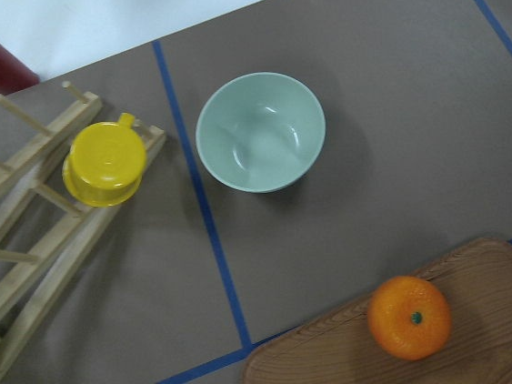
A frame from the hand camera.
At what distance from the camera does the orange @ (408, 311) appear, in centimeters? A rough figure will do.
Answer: Its depth is about 36 cm.
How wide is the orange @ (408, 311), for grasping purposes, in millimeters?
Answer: Just about 69 mm.
